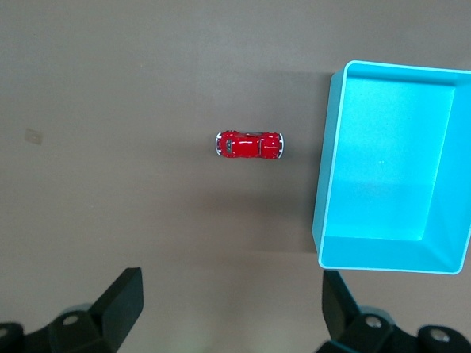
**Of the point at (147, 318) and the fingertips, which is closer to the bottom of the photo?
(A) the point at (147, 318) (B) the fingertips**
(A) the point at (147, 318)

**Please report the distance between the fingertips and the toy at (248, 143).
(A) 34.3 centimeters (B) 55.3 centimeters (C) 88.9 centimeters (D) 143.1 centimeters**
(A) 34.3 centimeters

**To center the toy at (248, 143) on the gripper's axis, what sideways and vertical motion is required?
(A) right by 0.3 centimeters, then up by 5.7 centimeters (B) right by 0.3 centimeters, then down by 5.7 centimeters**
(A) right by 0.3 centimeters, then up by 5.7 centimeters

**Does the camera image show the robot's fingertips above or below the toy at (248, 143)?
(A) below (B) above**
(A) below

